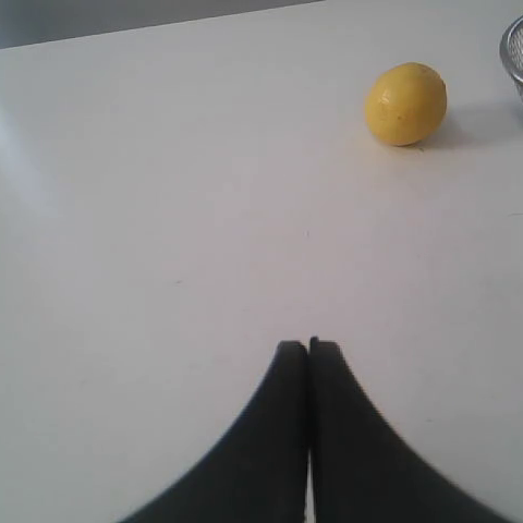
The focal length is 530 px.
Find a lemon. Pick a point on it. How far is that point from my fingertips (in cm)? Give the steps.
Where the fingertips would meet: pixel (307, 380), depth ≈ 12.0 cm
Lemon: pixel (406, 98), depth ≈ 37.2 cm
Forward = object depth - fingertip depth = 37.2 - 12.0 = 25.2 cm
Right of the fingertips ≈ 7.2 cm
Down from the fingertips ≈ -12.8 cm
Total distance = √(forward² + right² + down²) = √(25.2² + 7.2² + (-12.8)²) = 29.2 cm
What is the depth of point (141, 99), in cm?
51.4
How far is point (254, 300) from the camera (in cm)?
30.6
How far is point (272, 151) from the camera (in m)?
0.425
